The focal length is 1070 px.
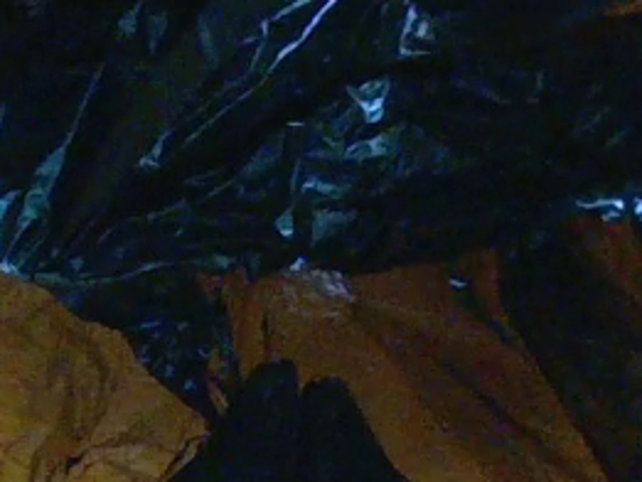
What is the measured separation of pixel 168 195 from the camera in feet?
0.330

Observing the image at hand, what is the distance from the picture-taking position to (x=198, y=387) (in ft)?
0.493

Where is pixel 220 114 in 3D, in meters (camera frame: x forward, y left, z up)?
(0.090, 0.009, 0.011)

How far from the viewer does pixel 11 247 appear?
0.104 metres

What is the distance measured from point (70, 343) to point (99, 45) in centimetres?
4.9

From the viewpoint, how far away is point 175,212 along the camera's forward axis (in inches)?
4.05

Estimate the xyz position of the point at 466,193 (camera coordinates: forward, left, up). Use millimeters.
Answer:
(97, -13, 4)

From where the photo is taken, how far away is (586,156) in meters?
0.086

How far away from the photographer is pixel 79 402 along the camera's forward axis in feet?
0.445

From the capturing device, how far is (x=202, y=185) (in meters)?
0.101

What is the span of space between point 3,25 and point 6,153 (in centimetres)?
1.4

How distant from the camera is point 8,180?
0.334ft

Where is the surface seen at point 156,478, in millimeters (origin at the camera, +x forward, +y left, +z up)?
(144, 22, -32)

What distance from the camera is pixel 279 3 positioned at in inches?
3.27
